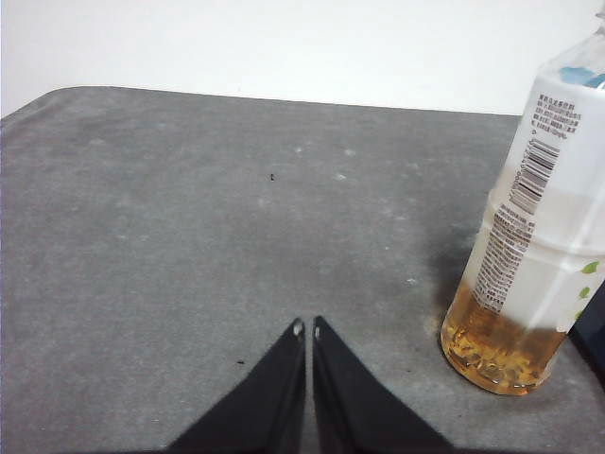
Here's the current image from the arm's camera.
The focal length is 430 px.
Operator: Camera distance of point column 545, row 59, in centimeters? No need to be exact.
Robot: 68 centimeters
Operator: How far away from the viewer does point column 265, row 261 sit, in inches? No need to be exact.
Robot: 13 inches
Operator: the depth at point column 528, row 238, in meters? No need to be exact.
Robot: 0.20 meters
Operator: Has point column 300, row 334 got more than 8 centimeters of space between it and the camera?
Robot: Yes
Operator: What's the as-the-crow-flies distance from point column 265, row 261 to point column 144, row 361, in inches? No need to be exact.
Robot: 5 inches
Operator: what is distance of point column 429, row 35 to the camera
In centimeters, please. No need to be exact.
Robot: 65 centimeters
